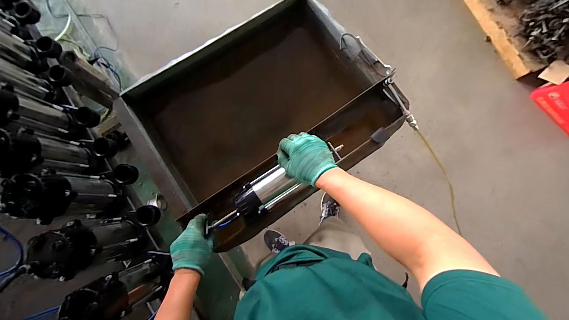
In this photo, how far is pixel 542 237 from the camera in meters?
1.430

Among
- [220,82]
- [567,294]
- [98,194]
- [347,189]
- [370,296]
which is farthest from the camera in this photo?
[567,294]

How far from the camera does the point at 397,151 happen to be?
144.9 cm

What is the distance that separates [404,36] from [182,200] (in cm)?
167.2

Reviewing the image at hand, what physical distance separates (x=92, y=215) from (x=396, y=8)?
1934 mm

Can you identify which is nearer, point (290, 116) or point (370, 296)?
point (370, 296)

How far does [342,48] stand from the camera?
812 millimetres

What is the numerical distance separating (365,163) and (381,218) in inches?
43.74

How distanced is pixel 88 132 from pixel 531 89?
92.30 inches

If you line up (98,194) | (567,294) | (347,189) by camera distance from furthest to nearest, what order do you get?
1. (567,294)
2. (98,194)
3. (347,189)

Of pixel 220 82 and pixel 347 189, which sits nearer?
pixel 347 189

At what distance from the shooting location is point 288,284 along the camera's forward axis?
0.413 m

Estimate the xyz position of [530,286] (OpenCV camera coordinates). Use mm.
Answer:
(1390, 717, 1381)

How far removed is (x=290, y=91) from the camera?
998 millimetres

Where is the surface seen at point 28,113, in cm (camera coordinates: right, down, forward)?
(-63.5, -11.6, 60.5)

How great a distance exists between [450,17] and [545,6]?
0.459m

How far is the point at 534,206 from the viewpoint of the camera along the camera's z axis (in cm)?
146.5

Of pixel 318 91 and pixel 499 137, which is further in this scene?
pixel 499 137

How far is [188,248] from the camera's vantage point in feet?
1.882

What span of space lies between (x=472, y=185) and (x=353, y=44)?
51.03 inches

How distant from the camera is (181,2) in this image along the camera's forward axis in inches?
65.68

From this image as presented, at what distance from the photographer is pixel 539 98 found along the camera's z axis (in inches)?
60.46

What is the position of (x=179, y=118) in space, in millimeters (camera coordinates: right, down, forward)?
(-369, -146, 858)
